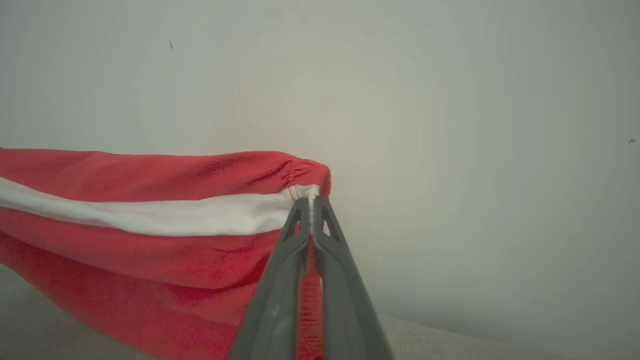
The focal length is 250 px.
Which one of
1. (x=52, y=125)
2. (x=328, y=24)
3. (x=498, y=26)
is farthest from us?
(x=52, y=125)

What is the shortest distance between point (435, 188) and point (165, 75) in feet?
1.506

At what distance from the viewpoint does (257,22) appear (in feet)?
1.102

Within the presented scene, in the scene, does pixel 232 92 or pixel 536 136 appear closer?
pixel 536 136

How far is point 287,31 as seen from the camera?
1.082 feet

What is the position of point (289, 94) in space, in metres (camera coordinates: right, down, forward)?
(-0.049, -0.153, 0.356)

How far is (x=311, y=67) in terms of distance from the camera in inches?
13.28

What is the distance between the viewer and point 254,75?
0.360m

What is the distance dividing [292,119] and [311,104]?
3.6 centimetres

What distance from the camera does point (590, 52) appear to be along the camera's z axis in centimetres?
24.9

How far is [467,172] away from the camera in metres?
0.327

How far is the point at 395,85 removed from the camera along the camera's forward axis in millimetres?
318

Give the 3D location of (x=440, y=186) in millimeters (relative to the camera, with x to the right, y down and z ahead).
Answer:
(165, -17, 339)

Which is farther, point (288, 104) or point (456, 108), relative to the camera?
point (288, 104)

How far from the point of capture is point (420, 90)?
312 millimetres

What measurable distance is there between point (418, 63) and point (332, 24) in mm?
123

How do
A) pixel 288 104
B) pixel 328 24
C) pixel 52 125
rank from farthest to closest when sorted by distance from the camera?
pixel 52 125, pixel 288 104, pixel 328 24

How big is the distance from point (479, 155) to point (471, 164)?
0.047 ft

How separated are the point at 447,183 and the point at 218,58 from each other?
1.261 feet

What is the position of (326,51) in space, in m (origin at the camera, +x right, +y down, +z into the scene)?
(0.005, -0.199, 0.326)

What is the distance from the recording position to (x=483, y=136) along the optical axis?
0.311 metres

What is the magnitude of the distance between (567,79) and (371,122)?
8.92 inches

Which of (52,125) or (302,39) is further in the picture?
(52,125)
